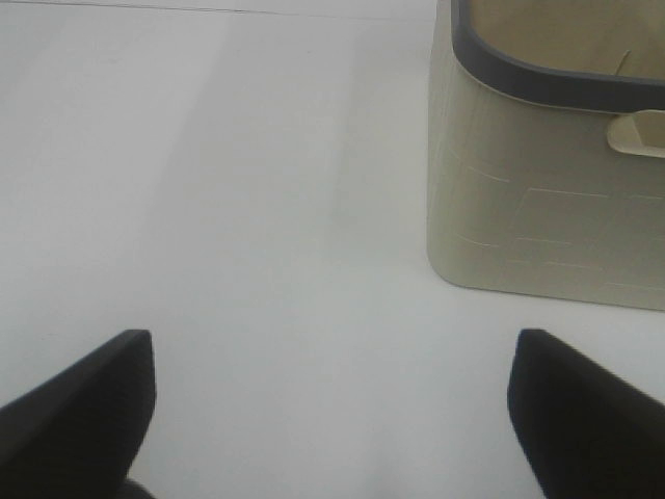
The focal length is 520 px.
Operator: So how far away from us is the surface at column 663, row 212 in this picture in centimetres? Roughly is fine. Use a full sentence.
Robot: Measured from the camera, the surface at column 663, row 212 is 31 centimeters away.
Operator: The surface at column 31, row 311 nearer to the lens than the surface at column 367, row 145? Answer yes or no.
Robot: yes
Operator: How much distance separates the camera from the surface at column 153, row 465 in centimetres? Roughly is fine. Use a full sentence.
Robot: The surface at column 153, row 465 lies at roughly 32 centimeters from the camera.
